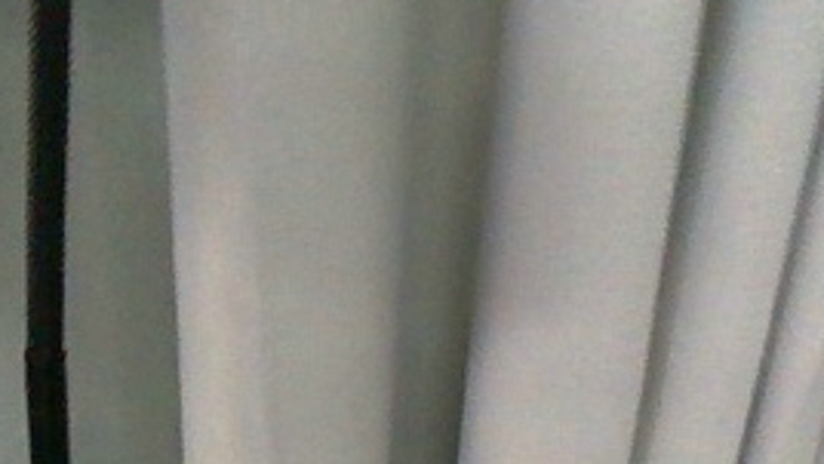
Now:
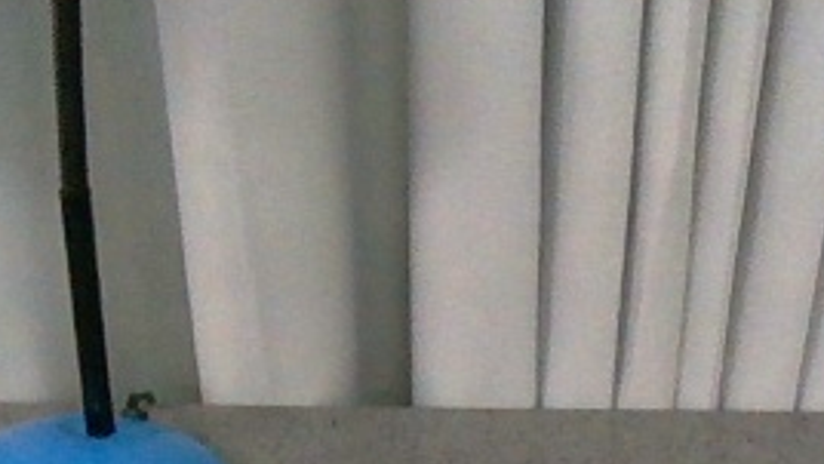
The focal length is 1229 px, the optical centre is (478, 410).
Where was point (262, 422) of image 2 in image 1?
out of view
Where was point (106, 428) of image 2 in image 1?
out of view
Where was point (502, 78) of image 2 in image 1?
[616, 229]
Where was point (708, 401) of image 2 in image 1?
out of view
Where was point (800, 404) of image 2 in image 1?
out of view
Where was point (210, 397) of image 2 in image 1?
out of view
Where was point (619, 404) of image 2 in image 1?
out of view
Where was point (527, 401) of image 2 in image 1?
out of view
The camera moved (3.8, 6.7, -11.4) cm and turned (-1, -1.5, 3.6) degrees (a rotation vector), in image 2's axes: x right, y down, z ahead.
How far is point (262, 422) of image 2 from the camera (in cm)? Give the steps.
In image 1: out of view, so can't triangulate
Estimated depth ≈ 57.4 cm
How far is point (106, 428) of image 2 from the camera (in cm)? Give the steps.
In image 1: out of view, so can't triangulate
Estimated depth ≈ 51.0 cm
